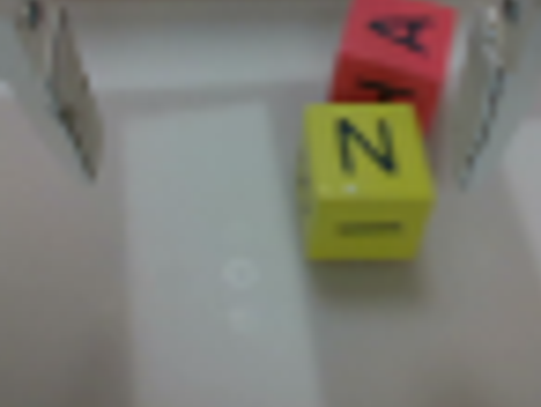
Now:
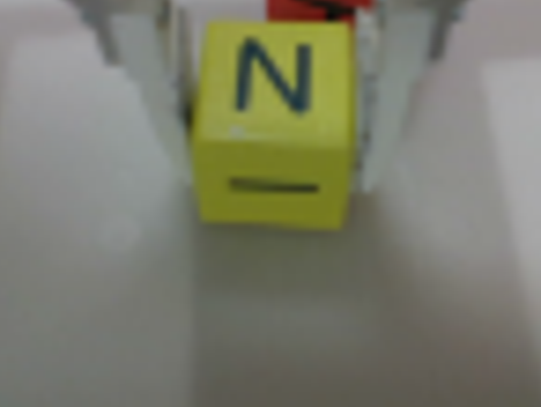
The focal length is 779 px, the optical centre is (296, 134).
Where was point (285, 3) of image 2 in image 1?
[346, 86]
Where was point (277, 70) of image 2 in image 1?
[367, 141]
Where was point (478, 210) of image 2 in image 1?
[504, 240]
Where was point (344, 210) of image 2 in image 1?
[406, 246]
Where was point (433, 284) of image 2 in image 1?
[480, 299]
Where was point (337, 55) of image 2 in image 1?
[405, 129]
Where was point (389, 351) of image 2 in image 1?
[455, 351]
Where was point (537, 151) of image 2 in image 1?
out of view
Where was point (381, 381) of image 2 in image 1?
[453, 374]
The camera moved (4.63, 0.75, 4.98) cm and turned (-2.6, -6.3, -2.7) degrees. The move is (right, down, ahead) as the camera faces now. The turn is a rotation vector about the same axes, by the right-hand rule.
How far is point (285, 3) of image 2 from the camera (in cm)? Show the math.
Match in image 1: (346, 86)
Lens distortion: small
Without the rotation = (346, 86) rotated by (2.6, 6.3, 2.7) degrees = (436, 54)
Parallax in x = 436 - 285 = 151 px
Pixels from centre = 436 - 296 = 140 px
Depth = (focal length × move right - pixels from centre × move ahead) / parallax = (779 × 4.63 - 140 × 4.98) / 151 = (3606.77 - 697.2) / 151 = 2909.57 / 151 = 19.3 cm
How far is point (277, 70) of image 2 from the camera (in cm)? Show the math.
Match in image 1: (367, 141)
Lens distortion: small
Without the rotation = (367, 141) rotated by (2.6, 6.3, 2.7) degrees = (455, 111)
Parallax in x = 455 - 277 = 178 px
Pixels from centre = 455 - 296 = 159 px
Depth = (focal length × move right - pixels from centre × move ahead) / parallax = (779 × 4.63 - 159 × 4.98) / 178 = (3606.77 - 791.82) / 178 = 2814.95 / 178 = 15.8 cm
